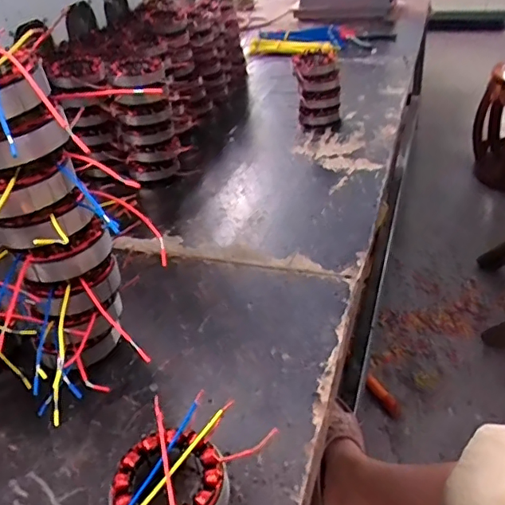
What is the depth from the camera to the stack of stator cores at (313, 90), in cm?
102.7
